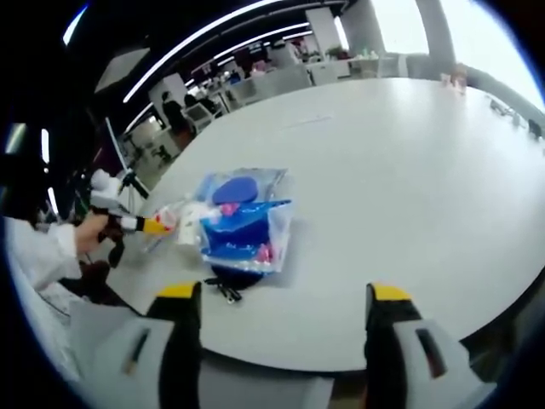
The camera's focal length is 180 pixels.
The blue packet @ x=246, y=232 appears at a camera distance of 22 centimetres.
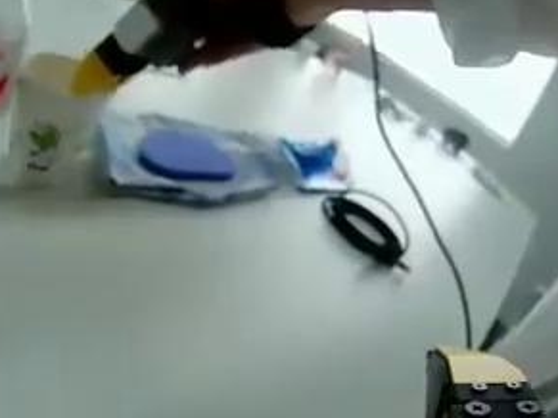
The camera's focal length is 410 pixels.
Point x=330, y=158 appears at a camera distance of 56 centimetres.
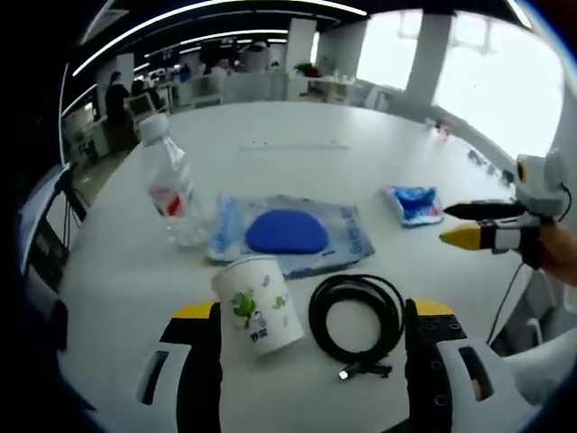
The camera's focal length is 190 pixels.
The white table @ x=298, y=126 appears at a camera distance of 58 centimetres.
